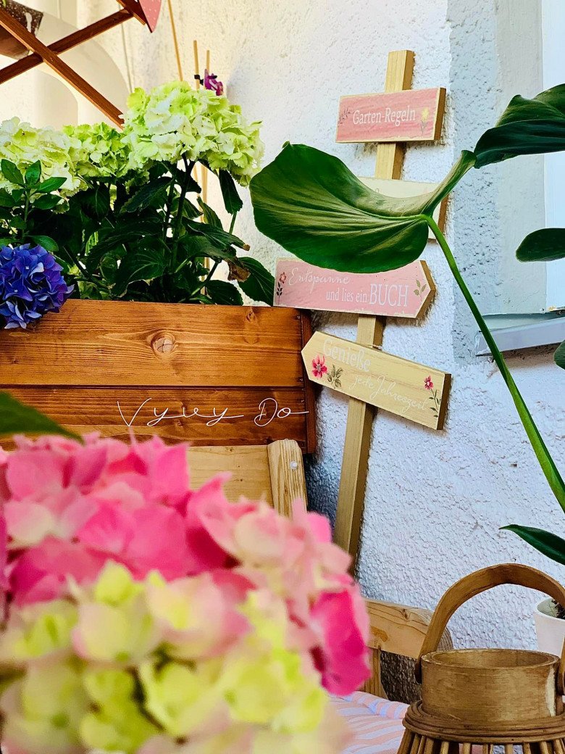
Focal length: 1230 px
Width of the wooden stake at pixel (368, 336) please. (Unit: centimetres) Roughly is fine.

4 centimetres

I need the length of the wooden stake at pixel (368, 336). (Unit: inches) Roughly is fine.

37 inches

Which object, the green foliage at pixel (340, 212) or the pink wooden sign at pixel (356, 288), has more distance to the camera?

The pink wooden sign

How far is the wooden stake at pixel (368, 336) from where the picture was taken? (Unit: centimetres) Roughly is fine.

226 centimetres

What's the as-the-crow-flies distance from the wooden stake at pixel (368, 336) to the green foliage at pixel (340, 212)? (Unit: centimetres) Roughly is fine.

81 centimetres

